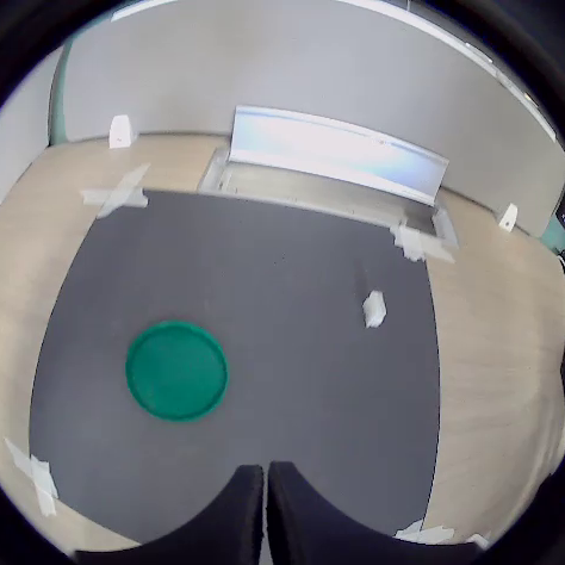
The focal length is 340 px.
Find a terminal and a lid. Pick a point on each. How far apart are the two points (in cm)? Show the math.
Terminal: pixel (373, 309), depth ≈ 29.4 cm
Lid: pixel (174, 370), depth ≈ 25.6 cm
Gap in the image plane ≈ 17.5 cm
Depth gap = 29.4 − 25.6 = 3.8 cm
Total distance = √(gap in the image plane² + depth gap²) = √(17.5² + 3.8²) = 17.9 cm
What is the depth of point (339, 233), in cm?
36.1
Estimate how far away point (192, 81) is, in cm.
33.8
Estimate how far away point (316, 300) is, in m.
0.31
